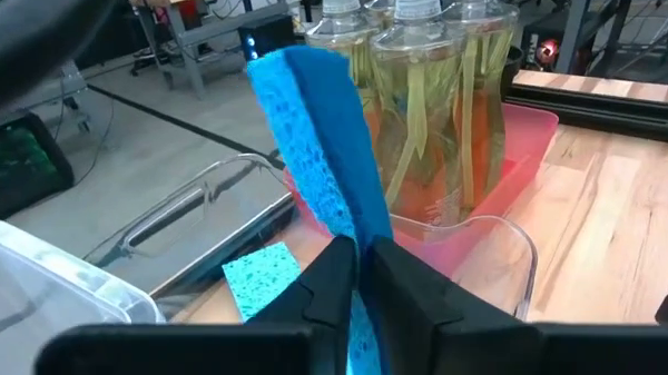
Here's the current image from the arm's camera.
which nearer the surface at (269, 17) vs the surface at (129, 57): The surface at (269, 17)
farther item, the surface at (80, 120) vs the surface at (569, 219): The surface at (80, 120)
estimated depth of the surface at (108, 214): 2.00 metres
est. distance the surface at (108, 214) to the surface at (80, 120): 1.26 metres
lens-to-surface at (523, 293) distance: 0.29 metres
